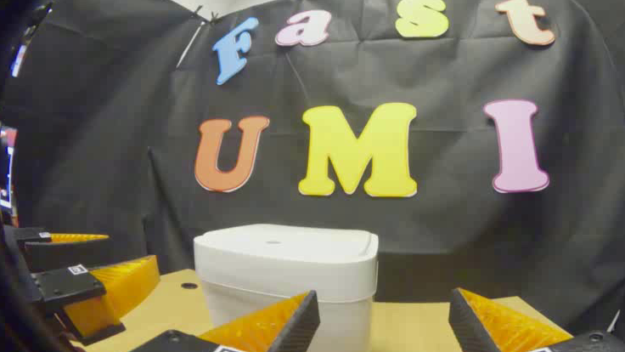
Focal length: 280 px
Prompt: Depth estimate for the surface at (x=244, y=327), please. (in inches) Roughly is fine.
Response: 4 in

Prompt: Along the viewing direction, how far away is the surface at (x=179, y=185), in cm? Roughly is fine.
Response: 102 cm

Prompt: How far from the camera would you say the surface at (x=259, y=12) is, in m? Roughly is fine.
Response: 1.12 m

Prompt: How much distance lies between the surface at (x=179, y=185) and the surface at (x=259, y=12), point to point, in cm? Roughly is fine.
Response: 98 cm

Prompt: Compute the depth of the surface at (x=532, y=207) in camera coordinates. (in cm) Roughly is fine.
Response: 53 cm

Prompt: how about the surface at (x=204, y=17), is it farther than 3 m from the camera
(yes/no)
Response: no

